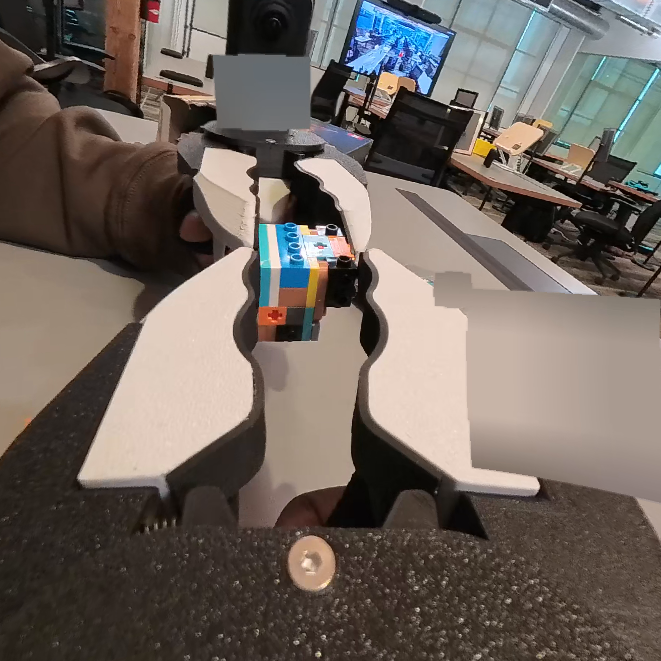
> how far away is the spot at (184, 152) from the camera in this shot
0.189m
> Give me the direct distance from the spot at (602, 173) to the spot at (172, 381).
5.636m
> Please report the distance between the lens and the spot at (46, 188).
0.283m
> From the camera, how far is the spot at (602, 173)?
4.470m
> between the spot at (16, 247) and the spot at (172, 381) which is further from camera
The spot at (16, 247)
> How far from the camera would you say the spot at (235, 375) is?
0.082m
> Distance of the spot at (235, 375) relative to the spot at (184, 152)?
0.155m
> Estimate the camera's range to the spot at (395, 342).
0.092m
